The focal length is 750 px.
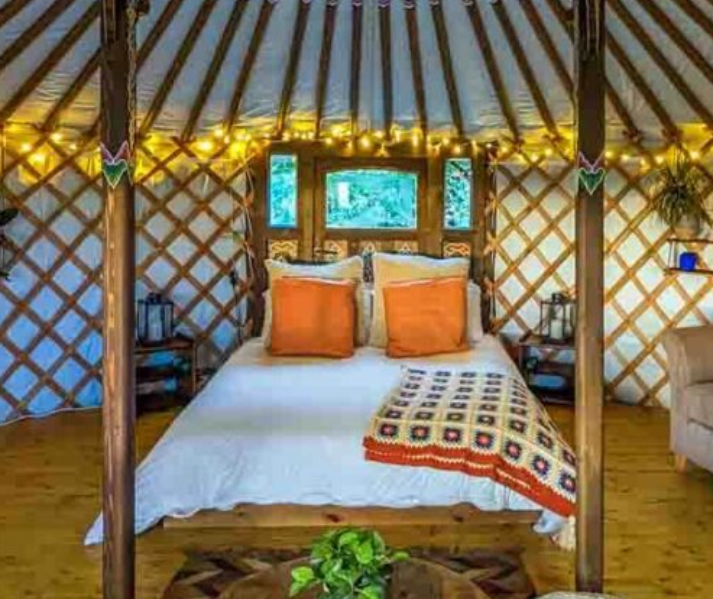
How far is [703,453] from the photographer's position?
373 cm

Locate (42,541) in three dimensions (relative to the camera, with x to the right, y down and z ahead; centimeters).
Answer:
(-126, 96, 311)

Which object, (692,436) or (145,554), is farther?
(692,436)

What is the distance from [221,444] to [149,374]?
6.63ft

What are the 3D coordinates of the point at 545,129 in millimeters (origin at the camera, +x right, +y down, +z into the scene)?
(1127, -1026, 4398)

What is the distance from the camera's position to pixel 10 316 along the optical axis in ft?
15.1

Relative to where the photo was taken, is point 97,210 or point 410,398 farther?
point 97,210

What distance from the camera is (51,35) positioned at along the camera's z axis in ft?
11.3

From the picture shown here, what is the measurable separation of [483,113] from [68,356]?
301 centimetres

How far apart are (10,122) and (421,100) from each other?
2410 mm

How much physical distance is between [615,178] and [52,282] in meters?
3.71

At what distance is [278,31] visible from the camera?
12.3 ft

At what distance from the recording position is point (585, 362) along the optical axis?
8.06 feet

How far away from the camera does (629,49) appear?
375 cm

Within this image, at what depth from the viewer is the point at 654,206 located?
15.4 ft

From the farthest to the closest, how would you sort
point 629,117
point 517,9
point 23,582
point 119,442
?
point 629,117 → point 517,9 → point 23,582 → point 119,442

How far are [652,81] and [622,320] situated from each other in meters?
1.62

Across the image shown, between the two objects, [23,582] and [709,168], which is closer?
[23,582]

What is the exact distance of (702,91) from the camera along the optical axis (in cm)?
405

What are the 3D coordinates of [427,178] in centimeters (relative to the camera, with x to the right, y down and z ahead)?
(48, -84, 503)

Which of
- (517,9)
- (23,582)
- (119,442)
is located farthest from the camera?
(517,9)

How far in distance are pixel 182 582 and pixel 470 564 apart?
3.50 feet

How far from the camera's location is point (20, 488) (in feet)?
12.0
